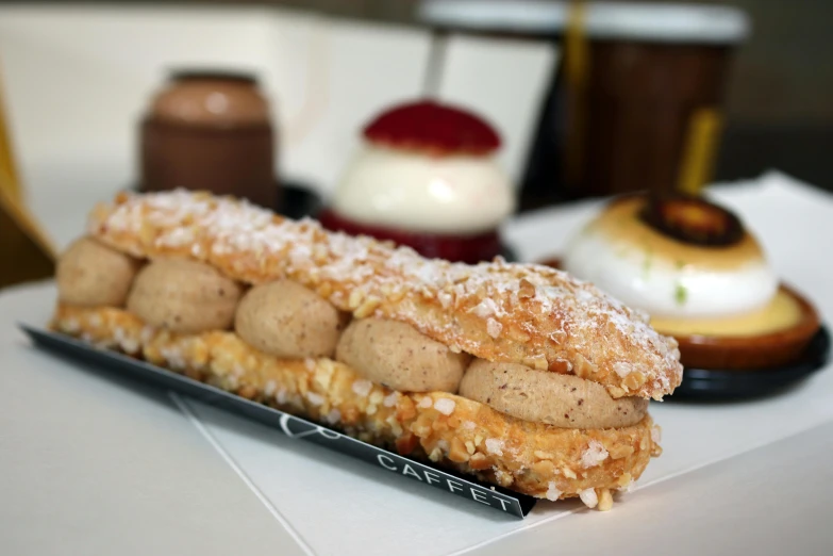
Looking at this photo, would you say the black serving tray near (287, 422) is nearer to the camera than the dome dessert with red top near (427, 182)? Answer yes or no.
yes
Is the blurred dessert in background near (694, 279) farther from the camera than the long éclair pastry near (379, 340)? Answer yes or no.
yes
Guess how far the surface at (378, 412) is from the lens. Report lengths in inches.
10.9 inches
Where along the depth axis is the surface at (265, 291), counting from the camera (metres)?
0.288 metres
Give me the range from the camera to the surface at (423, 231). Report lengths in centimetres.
37.4 centimetres
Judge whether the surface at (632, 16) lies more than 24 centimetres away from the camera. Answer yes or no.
yes
